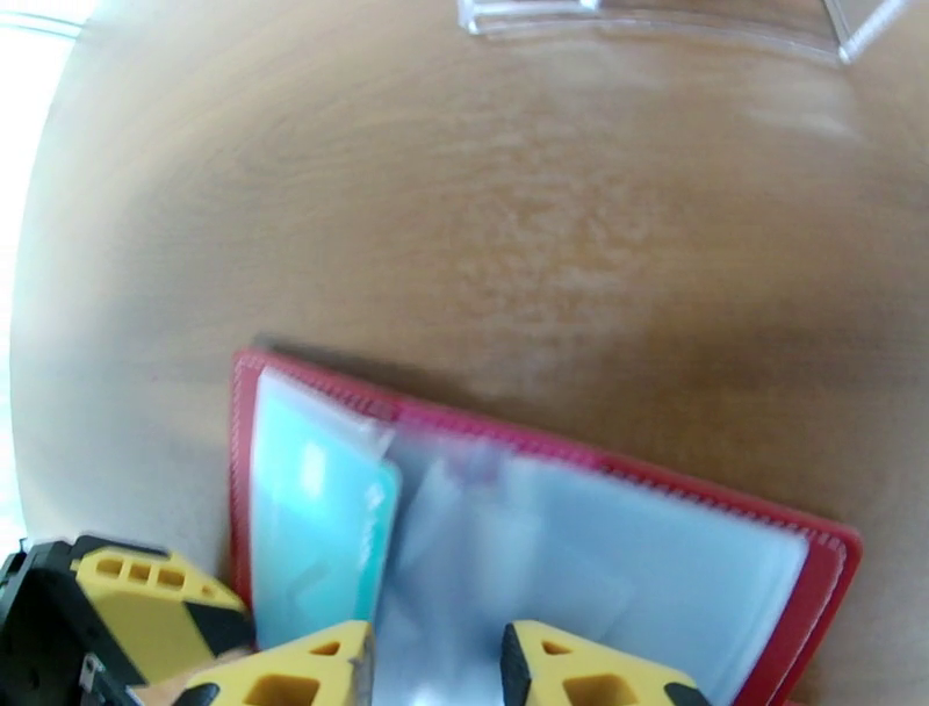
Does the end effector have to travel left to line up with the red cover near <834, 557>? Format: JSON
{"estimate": false}
